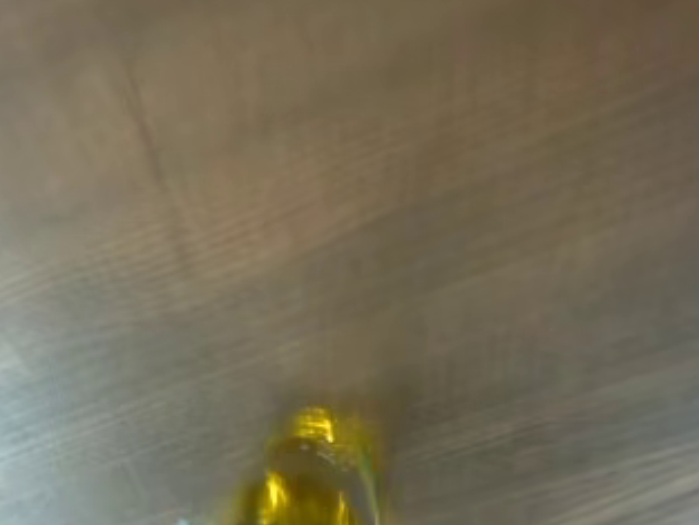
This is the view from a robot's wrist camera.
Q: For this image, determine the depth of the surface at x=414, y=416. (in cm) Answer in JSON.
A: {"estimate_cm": 25.6}
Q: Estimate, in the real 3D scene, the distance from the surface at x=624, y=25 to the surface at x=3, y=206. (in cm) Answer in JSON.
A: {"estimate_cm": 23.4}
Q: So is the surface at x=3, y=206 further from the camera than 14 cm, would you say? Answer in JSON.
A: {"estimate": true}
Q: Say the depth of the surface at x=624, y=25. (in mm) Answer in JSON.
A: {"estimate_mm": 267}
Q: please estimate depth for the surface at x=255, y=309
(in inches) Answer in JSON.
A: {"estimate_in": 10.3}
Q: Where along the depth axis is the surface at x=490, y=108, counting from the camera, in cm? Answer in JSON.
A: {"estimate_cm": 26.6}
